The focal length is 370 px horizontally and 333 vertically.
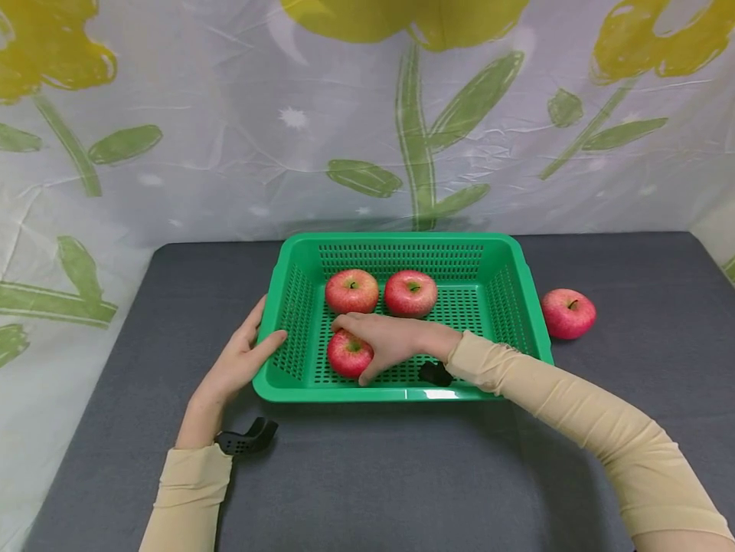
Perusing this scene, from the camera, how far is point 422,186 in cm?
54.8

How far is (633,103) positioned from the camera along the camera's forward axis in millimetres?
421

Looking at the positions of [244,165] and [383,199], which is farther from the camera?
[383,199]

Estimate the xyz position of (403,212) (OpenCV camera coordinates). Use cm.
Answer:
(6.0, -11.7, 60.8)

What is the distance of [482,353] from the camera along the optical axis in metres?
0.36

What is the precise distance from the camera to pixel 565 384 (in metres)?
0.33

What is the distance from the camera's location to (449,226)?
2.102 feet

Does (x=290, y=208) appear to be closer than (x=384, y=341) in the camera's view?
No

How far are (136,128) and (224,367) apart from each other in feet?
1.04

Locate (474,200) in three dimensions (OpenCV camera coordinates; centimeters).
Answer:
(17.0, -13.2, 57.1)

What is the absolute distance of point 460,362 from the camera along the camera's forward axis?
0.36 m

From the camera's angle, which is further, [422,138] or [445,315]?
[445,315]

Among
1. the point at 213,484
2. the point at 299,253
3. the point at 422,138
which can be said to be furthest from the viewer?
the point at 299,253

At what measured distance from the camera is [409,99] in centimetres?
39.9

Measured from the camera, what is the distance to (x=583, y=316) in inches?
19.38

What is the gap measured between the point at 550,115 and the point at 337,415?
1.626ft

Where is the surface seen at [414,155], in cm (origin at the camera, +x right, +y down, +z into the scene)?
(6.2, -17.5, 48.0)

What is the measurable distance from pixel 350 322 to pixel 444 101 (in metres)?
0.30

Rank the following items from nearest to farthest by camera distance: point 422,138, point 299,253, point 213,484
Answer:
point 213,484 < point 422,138 < point 299,253

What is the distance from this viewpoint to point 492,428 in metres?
0.47

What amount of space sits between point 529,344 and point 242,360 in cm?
33.8

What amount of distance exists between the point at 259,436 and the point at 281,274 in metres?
0.22

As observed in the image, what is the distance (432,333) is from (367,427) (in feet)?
0.62
